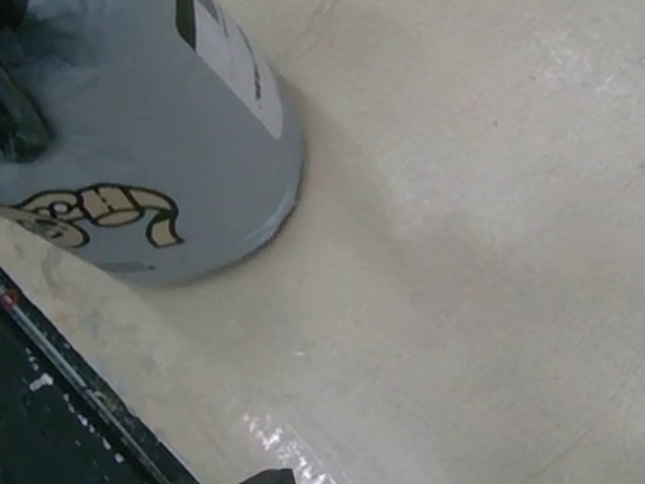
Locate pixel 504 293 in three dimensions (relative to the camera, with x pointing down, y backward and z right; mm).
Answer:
(19, -276, 69)

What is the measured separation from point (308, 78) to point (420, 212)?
0.275 feet

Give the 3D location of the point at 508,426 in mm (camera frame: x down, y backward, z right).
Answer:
(67, -261, 67)

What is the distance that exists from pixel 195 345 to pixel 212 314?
0.014 metres

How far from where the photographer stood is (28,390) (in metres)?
0.350

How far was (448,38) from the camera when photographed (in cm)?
31.7

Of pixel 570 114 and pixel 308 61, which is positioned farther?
pixel 308 61

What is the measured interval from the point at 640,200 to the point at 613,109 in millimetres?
39

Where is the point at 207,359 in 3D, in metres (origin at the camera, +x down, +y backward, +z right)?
(0.048, -0.321, -0.045)

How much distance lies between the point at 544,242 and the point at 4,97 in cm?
17.7

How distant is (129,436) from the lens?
0.325m

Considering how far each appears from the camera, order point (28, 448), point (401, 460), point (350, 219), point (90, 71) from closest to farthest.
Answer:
point (90, 71) < point (401, 460) < point (350, 219) < point (28, 448)

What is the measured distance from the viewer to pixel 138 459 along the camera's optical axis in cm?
32.0

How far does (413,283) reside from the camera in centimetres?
29.2

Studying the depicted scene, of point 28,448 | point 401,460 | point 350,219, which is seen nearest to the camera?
point 401,460

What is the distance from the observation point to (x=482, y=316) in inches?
10.90

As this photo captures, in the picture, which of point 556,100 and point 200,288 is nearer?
point 556,100

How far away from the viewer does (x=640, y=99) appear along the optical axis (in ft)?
0.899

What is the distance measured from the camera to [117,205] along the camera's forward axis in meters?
0.264

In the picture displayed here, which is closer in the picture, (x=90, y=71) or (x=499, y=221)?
(x=90, y=71)

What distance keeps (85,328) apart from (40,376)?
0.027 metres

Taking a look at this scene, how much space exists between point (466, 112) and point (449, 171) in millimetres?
26

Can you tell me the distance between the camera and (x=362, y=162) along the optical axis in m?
0.317
